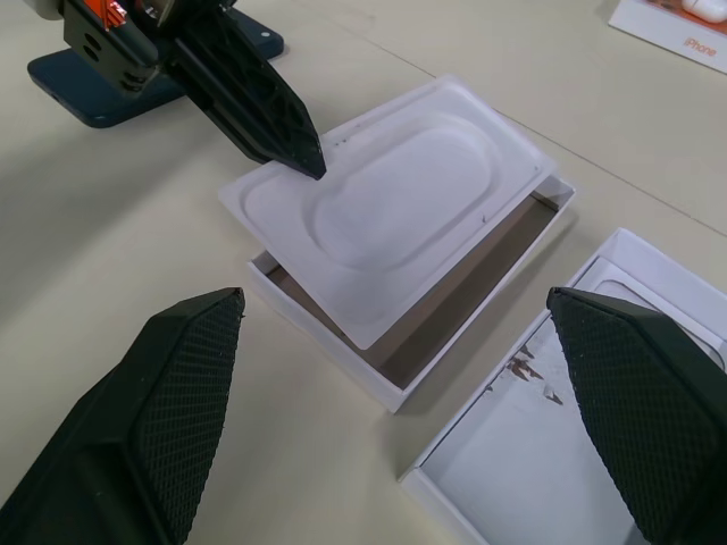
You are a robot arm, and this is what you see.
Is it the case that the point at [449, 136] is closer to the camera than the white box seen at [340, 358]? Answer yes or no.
No

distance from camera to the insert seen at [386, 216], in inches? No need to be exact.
8 inches

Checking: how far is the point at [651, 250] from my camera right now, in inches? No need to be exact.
9 inches

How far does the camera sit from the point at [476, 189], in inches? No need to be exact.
9 inches

